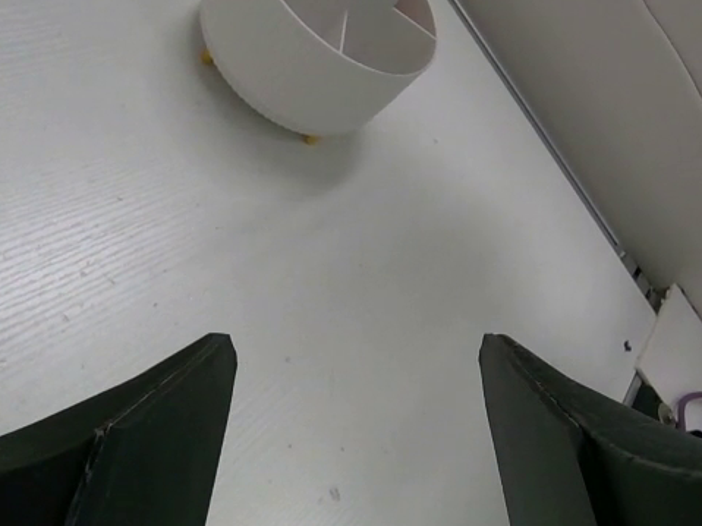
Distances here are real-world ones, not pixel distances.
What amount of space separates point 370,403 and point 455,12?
1.556ft

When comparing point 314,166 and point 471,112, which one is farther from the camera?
point 471,112

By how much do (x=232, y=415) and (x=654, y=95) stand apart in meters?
0.58

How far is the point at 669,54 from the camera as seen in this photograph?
23.56 inches

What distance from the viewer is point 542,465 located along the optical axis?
3.55 inches

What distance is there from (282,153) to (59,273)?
0.17 m

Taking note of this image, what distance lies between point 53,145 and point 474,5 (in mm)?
555

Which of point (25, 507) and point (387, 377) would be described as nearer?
point (25, 507)

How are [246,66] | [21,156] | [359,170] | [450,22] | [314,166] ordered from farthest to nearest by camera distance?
[450,22], [359,170], [314,166], [246,66], [21,156]

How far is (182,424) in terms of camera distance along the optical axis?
0.11 m

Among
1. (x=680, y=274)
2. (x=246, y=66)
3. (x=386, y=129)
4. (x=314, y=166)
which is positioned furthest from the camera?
(x=680, y=274)

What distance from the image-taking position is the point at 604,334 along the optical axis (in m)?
0.57

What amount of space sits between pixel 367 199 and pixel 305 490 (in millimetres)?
217

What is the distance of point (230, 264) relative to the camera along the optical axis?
1.144ft

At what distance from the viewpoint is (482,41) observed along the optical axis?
2.245ft

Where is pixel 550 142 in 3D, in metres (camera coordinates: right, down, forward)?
(0.239, -0.144, 0.681)

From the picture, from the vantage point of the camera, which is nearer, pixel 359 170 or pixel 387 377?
pixel 387 377

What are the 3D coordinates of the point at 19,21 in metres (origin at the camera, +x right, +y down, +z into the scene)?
(-0.186, -0.136, 0.333)

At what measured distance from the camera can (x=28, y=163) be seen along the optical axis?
0.996 ft

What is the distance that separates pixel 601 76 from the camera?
0.65 m

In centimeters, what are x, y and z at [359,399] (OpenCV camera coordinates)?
(0.6, 8.7, 36.4)

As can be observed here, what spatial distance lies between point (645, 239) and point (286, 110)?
0.53 metres

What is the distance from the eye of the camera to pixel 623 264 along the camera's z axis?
2.208ft
